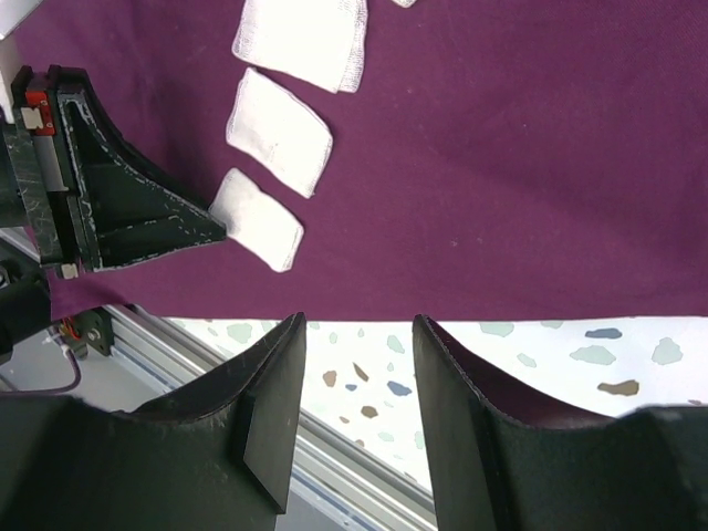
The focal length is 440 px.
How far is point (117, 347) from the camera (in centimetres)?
50.5

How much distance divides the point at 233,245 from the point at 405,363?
0.15 m

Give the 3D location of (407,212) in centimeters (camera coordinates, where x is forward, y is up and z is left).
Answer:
(24.1, 3.3, -2.5)

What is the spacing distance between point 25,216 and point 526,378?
0.947 feet

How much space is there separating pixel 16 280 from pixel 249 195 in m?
0.42

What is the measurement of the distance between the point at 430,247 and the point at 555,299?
70mm

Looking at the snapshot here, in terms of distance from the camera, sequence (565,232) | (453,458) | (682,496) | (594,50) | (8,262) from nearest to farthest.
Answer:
(682,496)
(453,458)
(594,50)
(565,232)
(8,262)

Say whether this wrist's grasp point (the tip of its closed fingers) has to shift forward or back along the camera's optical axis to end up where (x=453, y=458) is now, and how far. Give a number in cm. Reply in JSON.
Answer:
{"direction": "back", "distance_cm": 6.2}

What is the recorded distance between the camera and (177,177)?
318 mm

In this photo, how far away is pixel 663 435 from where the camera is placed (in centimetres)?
3.2

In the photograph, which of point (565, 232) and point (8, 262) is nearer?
point (565, 232)

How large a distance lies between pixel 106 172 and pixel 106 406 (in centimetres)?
50.0

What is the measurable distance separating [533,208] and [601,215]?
0.095 ft

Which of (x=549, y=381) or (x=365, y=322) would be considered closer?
(x=549, y=381)

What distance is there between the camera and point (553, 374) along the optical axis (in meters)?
0.24

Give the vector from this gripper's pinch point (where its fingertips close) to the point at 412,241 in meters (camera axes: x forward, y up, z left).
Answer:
(0.098, 0.035, -0.029)

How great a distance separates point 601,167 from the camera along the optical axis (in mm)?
185

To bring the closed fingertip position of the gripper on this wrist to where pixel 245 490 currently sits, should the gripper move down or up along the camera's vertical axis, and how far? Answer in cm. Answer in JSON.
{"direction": "down", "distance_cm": 2.0}

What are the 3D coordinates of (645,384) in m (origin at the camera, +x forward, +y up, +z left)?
(0.220, -0.057, -0.144)

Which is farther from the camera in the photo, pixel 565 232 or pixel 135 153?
pixel 135 153

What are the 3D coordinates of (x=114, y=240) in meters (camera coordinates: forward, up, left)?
(0.258, 0.019, 0.149)

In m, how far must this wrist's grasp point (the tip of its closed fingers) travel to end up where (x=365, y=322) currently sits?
0.14

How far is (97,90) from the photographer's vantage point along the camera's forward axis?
0.32 metres

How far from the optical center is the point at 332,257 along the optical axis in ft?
0.92

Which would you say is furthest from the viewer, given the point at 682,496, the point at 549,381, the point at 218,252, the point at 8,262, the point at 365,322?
the point at 8,262

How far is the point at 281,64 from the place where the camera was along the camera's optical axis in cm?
23.5

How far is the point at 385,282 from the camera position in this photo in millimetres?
269
